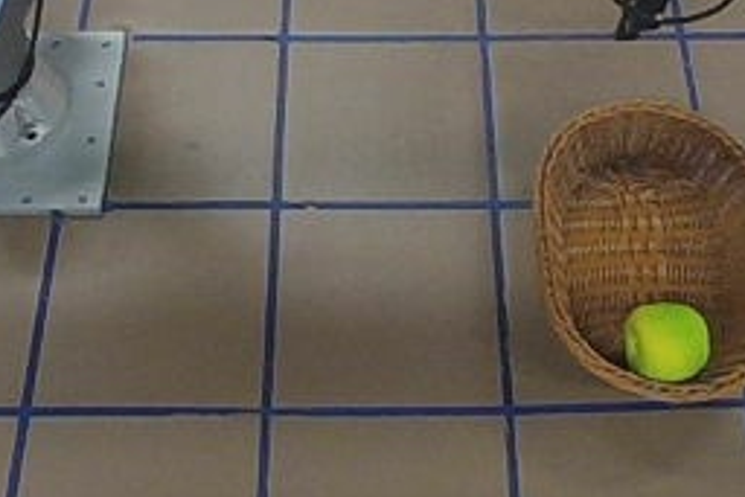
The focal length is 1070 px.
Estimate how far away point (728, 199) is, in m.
1.132
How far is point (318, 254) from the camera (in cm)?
115.4
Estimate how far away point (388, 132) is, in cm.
123.1
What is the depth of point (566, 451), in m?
1.040
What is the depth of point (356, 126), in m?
1.238
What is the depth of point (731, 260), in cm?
111.3
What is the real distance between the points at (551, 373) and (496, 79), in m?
0.377
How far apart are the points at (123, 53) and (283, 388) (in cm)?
47.6
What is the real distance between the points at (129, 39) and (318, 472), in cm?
59.2
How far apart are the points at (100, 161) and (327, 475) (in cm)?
44.4
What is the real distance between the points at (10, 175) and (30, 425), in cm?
29.4
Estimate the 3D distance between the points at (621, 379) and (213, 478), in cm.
39.9
